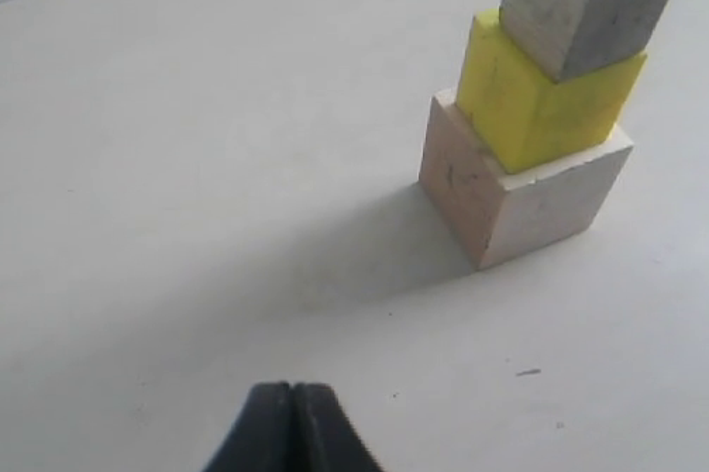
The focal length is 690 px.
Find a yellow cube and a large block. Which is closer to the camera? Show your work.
Yellow cube: pixel (533, 119), depth ≈ 33.7 cm
Large block: pixel (505, 217), depth ≈ 38.5 cm
Compare the depths: 33.7 < 38.5
Closer to the camera: yellow cube
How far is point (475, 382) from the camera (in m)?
0.390
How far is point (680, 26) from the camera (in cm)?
53.9
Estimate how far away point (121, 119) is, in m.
0.517
